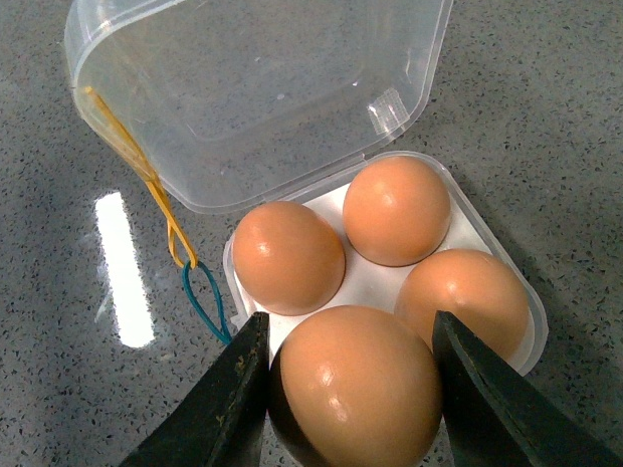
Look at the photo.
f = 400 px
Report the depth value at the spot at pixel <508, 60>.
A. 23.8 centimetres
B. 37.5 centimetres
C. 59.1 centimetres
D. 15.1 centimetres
A.
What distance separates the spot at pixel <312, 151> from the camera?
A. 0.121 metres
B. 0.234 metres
B.
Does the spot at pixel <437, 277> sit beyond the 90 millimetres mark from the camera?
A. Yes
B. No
A.
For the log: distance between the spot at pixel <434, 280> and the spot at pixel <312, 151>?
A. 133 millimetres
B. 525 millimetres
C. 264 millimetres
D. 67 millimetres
A.
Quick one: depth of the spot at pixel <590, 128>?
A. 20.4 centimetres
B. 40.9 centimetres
A.
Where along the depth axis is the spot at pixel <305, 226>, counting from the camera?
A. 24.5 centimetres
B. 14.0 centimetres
B.
